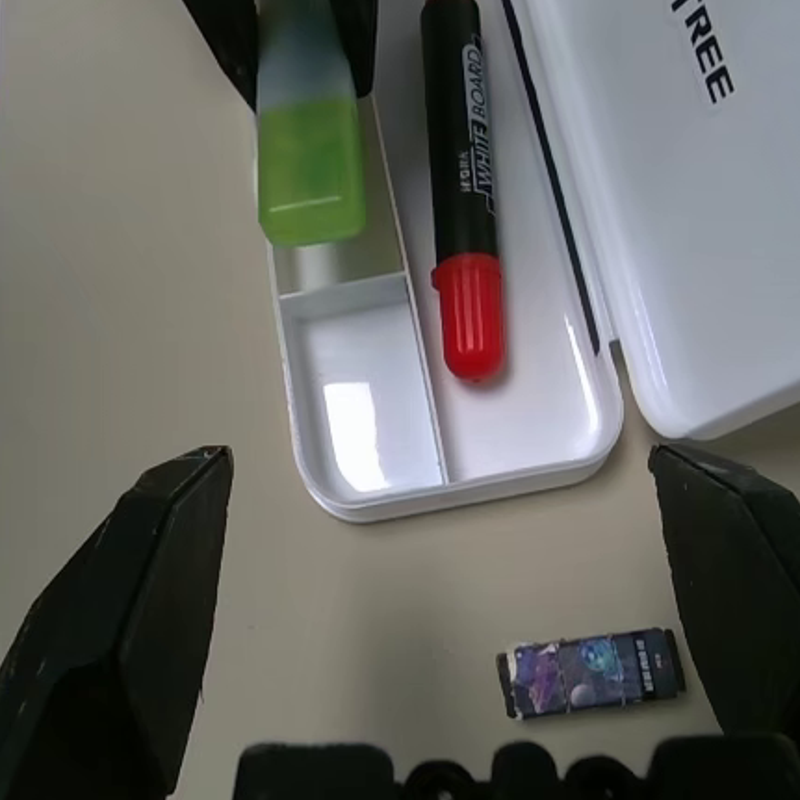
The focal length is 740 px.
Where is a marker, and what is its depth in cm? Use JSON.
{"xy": [466, 277], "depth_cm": 19.2}
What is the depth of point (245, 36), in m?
0.19
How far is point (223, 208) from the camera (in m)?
0.22
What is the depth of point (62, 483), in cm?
20.5
